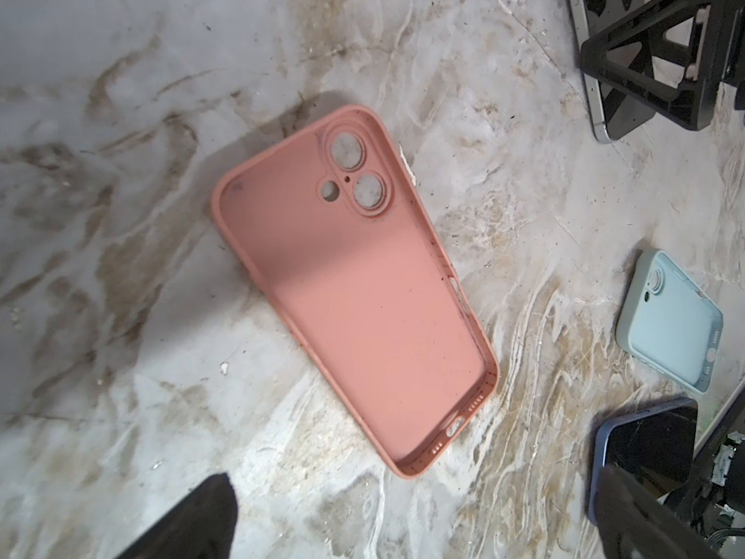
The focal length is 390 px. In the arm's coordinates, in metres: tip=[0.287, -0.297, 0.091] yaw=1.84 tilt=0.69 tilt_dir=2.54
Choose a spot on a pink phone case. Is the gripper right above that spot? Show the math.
Pink phone case: pixel (357, 296)
Where the gripper would land: (309, 398)
Offset right in the image ≈ 0.022 m
Offset up in the image ≈ 0.039 m
Image right, in the arm's axes = (cos(yaw), sin(yaw)) = (cos(1.84), sin(1.84)) = (-0.266, 0.964)
Image up, in the arm's axes = (-sin(yaw), cos(yaw)) = (-0.964, -0.266)
Move = offset right × image right + offset up × image up = 0.022 × (-0.266, 0.964) + 0.039 × (-0.964, -0.266) = (-0.043, 0.011) m
Goal = tip + move = (0.287, -0.297) + (-0.043, 0.011) = (0.244, -0.286) m
Distance to move = √((-0.043)² + 0.011²) = 0.044 m
Lined up (within 0.02 m)? 0.044 ≥ 0.02, so no
